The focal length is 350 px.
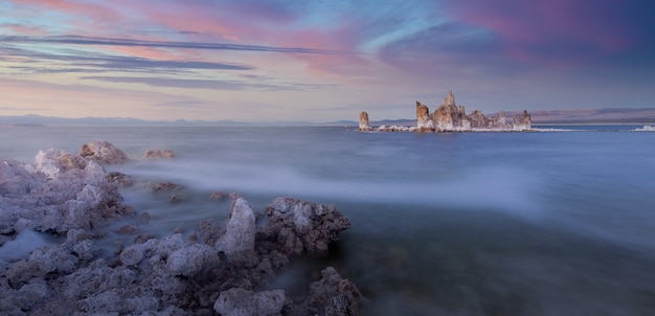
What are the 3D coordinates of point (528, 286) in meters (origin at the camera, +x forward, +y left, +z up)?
(6.00, -3.42, -2.18)

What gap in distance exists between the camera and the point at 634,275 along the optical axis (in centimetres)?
640

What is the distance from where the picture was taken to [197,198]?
11609mm

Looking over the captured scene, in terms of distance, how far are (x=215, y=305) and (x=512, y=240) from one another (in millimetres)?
6789

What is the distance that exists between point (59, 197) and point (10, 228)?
2010 mm

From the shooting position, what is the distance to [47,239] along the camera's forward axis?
720cm

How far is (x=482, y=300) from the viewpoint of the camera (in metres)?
5.54

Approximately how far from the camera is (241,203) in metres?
7.09

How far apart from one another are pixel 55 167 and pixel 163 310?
9481 mm

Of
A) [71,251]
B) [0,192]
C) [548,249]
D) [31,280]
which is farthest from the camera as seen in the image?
[0,192]

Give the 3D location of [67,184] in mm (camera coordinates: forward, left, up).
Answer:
(9758, 7178, -737)

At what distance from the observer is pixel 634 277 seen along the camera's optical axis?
6.32m

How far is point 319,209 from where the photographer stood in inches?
311

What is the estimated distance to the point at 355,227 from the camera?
8.94m

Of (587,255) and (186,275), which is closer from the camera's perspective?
(186,275)

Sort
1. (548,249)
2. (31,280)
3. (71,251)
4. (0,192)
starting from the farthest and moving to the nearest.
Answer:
(0,192)
(548,249)
(71,251)
(31,280)

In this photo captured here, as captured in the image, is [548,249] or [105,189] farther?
[105,189]

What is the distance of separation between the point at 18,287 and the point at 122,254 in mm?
1318

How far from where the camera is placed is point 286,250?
6.88 m

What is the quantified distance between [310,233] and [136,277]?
10.4 feet

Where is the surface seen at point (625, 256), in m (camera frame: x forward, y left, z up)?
(7.26, -6.12, -2.03)

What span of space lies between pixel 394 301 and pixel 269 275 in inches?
82.5

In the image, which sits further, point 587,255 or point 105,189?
point 105,189
